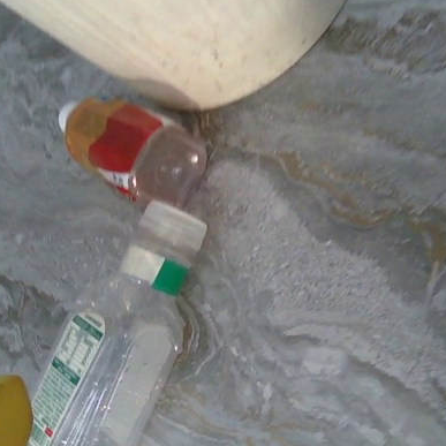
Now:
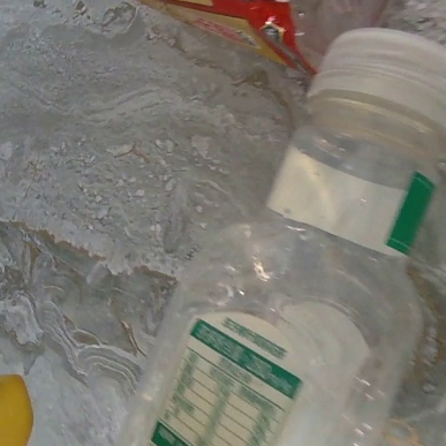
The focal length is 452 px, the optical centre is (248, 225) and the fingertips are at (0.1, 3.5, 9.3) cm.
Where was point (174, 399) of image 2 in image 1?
[62, 346]
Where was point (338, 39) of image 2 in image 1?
[150, 204]
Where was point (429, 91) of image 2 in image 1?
[177, 230]
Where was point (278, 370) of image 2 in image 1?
[97, 331]
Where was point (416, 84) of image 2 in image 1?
[172, 227]
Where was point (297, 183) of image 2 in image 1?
[130, 261]
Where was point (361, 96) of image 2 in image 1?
[153, 229]
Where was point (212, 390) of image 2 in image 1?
[75, 341]
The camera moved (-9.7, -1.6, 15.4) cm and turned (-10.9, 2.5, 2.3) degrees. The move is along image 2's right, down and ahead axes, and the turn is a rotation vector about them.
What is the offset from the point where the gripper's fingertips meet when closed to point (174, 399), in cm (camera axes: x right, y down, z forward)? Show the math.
In image 1: (62, 346)
Lens distortion: small
Without the rotation = (62, 346) rotated by (10.9, -2.5, -2.3) degrees = (48, 266)
Shift in y = 266 − 399 = -133 px
Pixels from centre = 266 − 225 = 41 px
Depth = (focal length × move down − pixels from centre × move ahead) / shift = (452 × (-1.6) − 41 × 15.4) / (-133) = (-723.2 − 631.4) / (-133) = -1354.6 / (-133) = 10.2 cm
Right of the camera = (x − centre x) × depth / focal length = (174 − 248) × 10.2 / 452 = -1.7 cm
Down from the camera = (y − centre y) × depth / focal length = (399 − 225) × 10.2 / 452 = 3.9 cm
From the fingertips = (right, down, depth) − fingertips = (-1.7, 3.9, 10.2) − (0.1, 3.5, 9.3) = (-1.8, 0.4, 0.9) cm
Between the fingers? maybe
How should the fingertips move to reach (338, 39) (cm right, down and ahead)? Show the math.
In image 1: (150, 204)
Lens distortion: small
Without the rotation = (150, 204) rotated by (10.9, -2.5, -2.3) degrees = (124, 120)
Shift in x = 124 − 338 = -214 px
Pixels from centre = 124 − 248 = -124 px
Depth = (focal length × move right − pixels from centre × move ahead) / shift = (452 × (-9.7) − (-124) × 15.4) / (-214) = (-4384.4 − (-1909.6)) / (-214) = -2474.8 / (-214) = 11.6 cm
Right of the camera = (x − centre x) × depth / focal length = (338 − 248) × 11.6 / 452 = 2.3 cm
Down from the camera = (y − centre y) × depth / focal length = (39 − 225) × 11.6 / 452 = -4.8 cm
From the fingertips = (right, down, depth) − fingertips = (2.3, -4.8, 11.6) − (0.1, 3.5, 9.3) = (2.2, -8.3, 2.3) cm
Between the fingers? no
